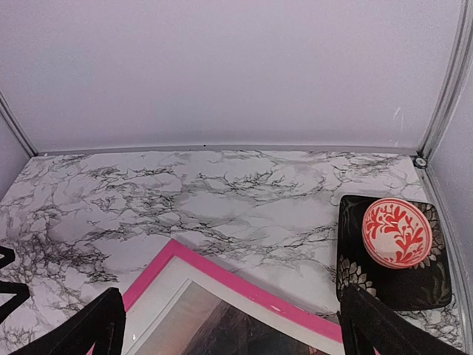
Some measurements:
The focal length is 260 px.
remaining fingertip advance to the red-and-white bowl located at <396, 228>	20.5 centimeters
the red-and-white bowl located at <396, 228> offset from gripper (L/R)	26.3 centimeters to the right
